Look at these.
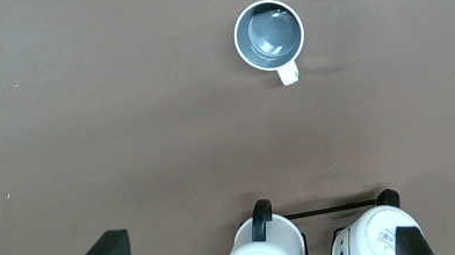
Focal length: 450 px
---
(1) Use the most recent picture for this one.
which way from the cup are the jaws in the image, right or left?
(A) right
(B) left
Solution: (B) left
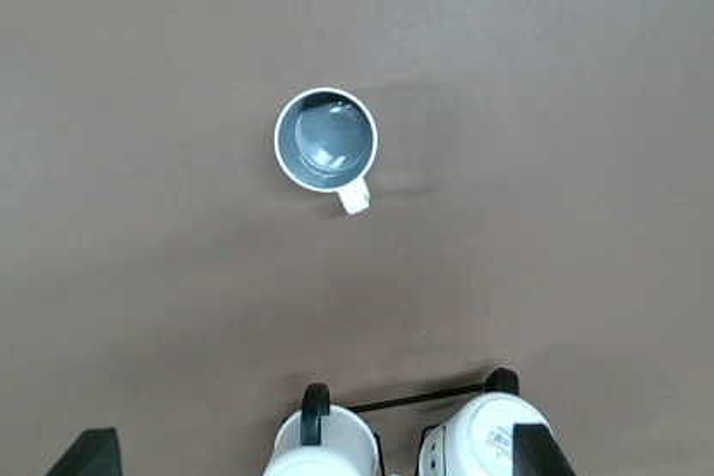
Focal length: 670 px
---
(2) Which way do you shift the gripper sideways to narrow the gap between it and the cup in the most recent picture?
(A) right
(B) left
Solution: (A) right
